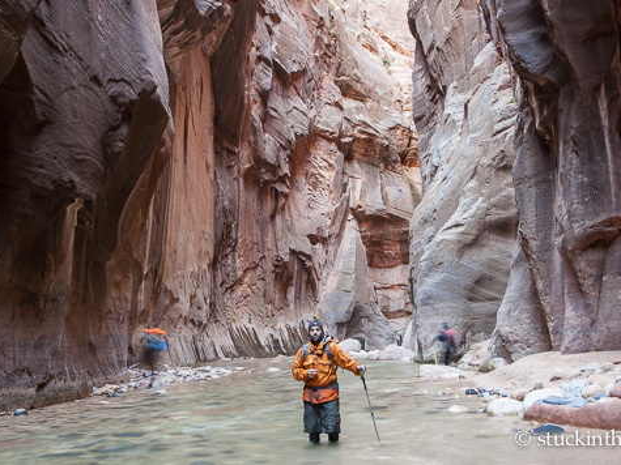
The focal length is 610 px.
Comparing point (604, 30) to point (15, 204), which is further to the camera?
point (604, 30)

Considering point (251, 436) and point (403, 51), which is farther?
point (403, 51)

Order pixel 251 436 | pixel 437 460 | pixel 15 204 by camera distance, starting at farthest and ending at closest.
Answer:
pixel 15 204
pixel 251 436
pixel 437 460

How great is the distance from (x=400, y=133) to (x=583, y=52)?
4108 cm

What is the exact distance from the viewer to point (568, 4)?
11696 mm

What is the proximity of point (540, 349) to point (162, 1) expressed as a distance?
1180cm

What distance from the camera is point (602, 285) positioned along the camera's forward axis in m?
11.4

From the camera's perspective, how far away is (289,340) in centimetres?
3387

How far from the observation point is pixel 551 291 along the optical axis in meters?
13.4

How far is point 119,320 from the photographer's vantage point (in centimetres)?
1371

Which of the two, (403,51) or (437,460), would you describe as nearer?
(437,460)

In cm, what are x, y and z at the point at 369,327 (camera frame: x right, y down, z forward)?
(410, 660, 4221)

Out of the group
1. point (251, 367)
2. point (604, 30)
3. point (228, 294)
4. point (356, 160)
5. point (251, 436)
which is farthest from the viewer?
point (356, 160)

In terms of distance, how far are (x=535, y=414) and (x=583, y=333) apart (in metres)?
5.46

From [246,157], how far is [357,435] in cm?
2443

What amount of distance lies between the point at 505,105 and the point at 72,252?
16.8 metres

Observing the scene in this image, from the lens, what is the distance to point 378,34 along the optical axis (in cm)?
6574

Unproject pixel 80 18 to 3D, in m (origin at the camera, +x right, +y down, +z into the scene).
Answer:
(-3.52, -3.28, 9.38)

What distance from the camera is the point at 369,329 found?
42.1 m

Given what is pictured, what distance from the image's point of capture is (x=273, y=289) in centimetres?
3455

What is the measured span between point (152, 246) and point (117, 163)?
22.3ft

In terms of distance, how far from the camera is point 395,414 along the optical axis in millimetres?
7947

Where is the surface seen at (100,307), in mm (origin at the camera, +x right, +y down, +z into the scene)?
(-4301, 1538, 12505)
